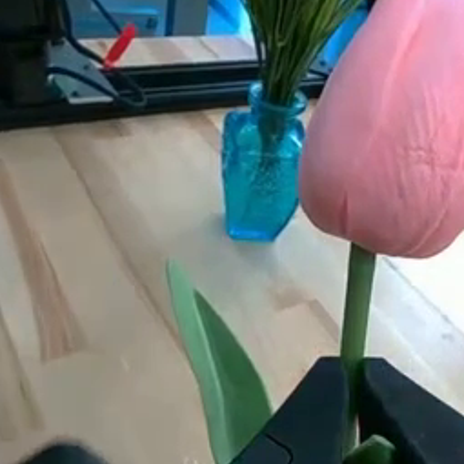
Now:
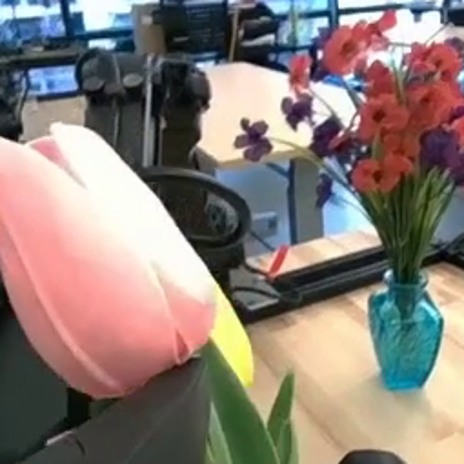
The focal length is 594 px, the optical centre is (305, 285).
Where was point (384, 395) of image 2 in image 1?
[224, 244]
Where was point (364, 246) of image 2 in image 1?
[239, 57]
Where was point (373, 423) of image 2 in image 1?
[203, 276]
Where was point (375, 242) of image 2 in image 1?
[252, 54]
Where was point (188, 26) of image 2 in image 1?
out of view
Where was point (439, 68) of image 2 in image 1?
out of view
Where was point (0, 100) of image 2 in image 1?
out of view
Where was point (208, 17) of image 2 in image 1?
out of view
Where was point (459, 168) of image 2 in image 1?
out of view
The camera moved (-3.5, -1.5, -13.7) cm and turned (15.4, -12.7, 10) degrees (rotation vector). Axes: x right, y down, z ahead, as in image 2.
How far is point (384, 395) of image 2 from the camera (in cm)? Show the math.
In image 1: (224, 244)
Lens distortion: small
With the camera's turn undone = (224, 244) rotated by (-15.4, 12.7, -10) degrees = (364, 408)
Shift in x = 364 - 384 = -20 px
Pixels from centre = 364 - 305 = 59 px
Depth = (focal length * move right - pixels from centre * move ahead) / shift = (594 * (-3.5) - 59 * (-13.7)) / (-20) = (-2079 - (-808.3)) / (-20) = -1270.7 / (-20) = 63.5 cm
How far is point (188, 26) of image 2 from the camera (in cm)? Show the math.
In image 1: out of view, so can't triangulate
Depth: about 389.6 cm
